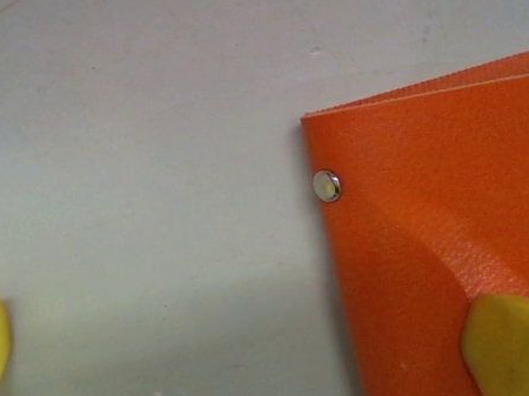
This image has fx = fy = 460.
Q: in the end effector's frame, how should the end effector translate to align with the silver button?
0.7 inches right / 1.0 inches up
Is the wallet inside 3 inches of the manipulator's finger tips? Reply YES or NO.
YES
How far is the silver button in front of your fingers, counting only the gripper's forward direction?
0.3 inches
